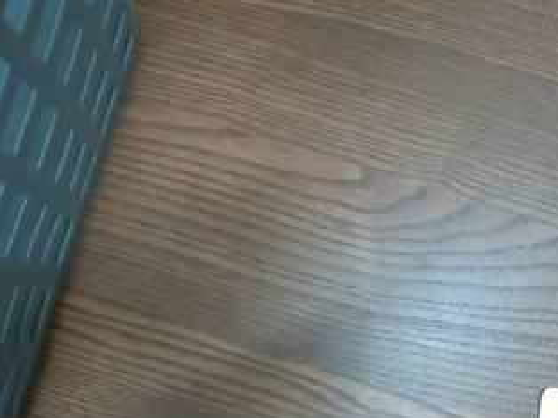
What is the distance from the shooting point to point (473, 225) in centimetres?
34.4

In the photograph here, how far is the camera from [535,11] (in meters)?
0.371

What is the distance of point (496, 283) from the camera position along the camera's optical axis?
0.337 metres

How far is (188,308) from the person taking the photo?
339 millimetres

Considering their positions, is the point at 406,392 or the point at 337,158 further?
the point at 337,158

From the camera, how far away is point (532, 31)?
1.208ft

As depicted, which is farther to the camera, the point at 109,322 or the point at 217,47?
the point at 217,47

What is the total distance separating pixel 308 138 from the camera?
358mm

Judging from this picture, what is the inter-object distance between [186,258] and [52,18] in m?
0.151

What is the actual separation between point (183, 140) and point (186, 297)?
3.74 inches

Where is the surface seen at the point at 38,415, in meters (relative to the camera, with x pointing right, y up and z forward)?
(-0.137, -0.118, 0.330)

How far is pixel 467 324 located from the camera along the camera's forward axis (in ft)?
1.091

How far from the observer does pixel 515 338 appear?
330 millimetres

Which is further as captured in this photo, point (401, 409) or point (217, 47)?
point (217, 47)

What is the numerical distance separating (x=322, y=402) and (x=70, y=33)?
22.9 centimetres

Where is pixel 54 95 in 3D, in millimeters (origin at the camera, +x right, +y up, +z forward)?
(-97, 49, 262)

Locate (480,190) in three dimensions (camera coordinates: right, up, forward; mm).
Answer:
(123, 11, 348)

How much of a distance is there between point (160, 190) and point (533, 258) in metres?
0.228

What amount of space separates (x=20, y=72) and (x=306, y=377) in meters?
0.213

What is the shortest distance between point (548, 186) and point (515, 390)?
0.125m

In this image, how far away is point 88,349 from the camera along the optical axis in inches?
13.25
